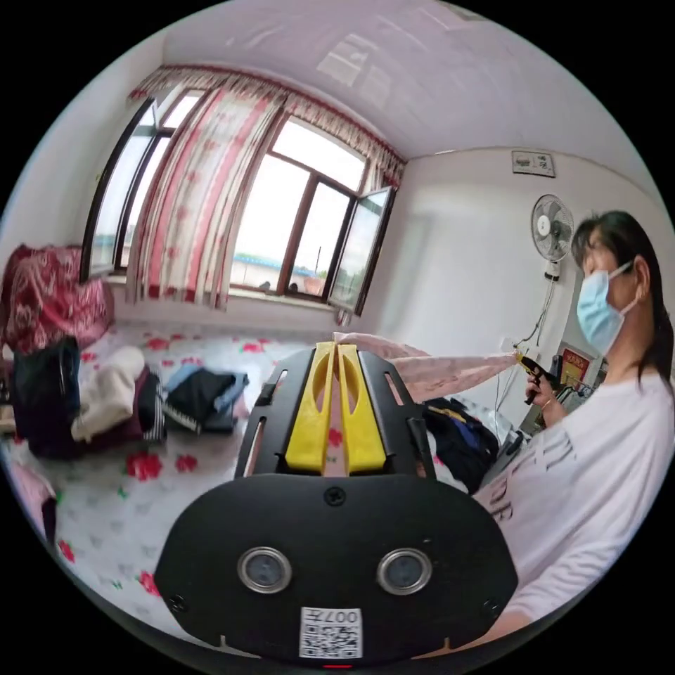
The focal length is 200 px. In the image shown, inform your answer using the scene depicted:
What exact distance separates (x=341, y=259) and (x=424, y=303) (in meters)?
1.13

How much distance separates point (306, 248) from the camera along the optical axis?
6.925ft

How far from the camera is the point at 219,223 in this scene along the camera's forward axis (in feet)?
4.24

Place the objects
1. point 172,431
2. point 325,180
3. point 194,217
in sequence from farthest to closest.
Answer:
point 325,180 > point 194,217 > point 172,431

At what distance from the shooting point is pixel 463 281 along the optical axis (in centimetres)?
153.2

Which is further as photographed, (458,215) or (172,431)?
(458,215)

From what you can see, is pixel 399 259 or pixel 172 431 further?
pixel 399 259

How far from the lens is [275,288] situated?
2084 millimetres

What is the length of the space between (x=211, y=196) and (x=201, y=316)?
1.04 metres

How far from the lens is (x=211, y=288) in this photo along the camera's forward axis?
1.45 metres

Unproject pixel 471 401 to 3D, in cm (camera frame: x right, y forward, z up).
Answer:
(112.3, 142.9, -51.6)

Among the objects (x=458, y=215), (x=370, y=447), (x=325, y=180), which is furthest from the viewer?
(x=325, y=180)

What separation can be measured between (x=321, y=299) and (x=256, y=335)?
37.37 inches

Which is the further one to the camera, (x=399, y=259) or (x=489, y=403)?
(x=399, y=259)

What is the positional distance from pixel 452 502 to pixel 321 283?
2479 millimetres

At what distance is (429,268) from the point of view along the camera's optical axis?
1799 millimetres

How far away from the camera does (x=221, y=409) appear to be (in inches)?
23.58

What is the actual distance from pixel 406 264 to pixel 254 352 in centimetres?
176.6

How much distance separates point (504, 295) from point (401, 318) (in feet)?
3.51

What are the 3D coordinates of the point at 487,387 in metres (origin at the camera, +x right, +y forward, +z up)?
(1.199, 1.320, -0.370)

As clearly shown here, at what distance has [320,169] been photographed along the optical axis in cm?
175.5

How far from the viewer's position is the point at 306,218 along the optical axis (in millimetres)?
1939

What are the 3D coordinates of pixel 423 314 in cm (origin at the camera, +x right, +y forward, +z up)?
(82.8, 185.7, 26.8)
